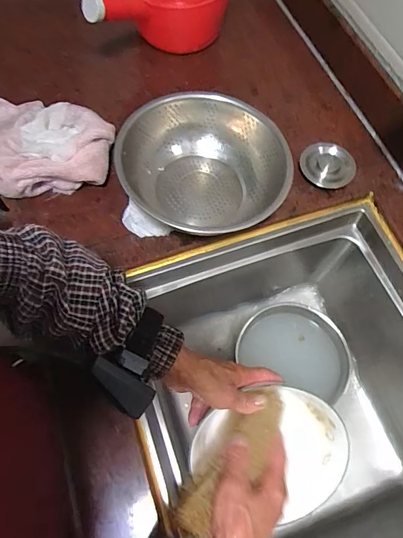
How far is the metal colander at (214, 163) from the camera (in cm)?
57.0
